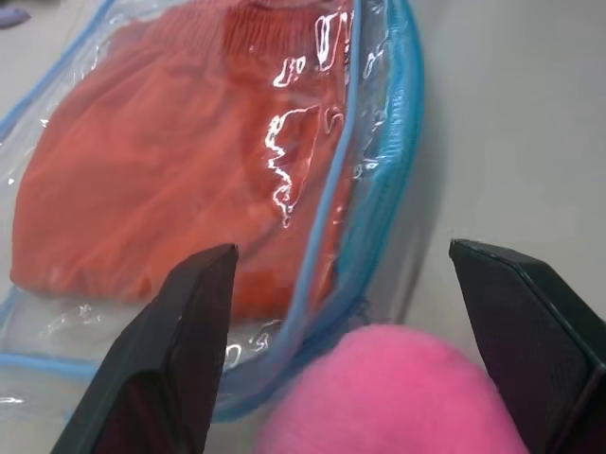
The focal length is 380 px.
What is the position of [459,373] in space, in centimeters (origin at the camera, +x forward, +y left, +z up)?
(7.8, -3.3, -3.1)

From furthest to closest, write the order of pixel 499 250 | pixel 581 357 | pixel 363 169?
pixel 363 169
pixel 499 250
pixel 581 357

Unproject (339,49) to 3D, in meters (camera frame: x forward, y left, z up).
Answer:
(0.157, -0.016, 0.076)

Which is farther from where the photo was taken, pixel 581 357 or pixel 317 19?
pixel 317 19

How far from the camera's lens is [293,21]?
17.3 centimetres

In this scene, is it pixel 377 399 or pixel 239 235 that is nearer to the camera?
pixel 377 399

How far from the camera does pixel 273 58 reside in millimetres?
168

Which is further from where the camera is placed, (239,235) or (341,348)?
(239,235)

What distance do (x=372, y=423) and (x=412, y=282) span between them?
0.065m

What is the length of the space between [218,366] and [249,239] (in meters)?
0.054

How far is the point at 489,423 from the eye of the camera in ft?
0.232

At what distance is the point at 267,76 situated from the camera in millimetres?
164

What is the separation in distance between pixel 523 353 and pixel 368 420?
3.3cm

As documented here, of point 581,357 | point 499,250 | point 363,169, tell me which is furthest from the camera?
point 363,169

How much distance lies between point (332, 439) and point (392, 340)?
0.081 feet

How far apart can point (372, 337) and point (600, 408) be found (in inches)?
1.67

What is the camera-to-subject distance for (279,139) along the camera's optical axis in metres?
0.146

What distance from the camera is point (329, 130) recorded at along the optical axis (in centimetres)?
13.9

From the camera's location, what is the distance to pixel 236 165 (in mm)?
146

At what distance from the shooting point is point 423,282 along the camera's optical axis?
130 mm

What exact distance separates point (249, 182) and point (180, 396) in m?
0.092

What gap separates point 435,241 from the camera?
0.137 meters

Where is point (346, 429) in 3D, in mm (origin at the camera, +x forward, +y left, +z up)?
(74, -9, -41)
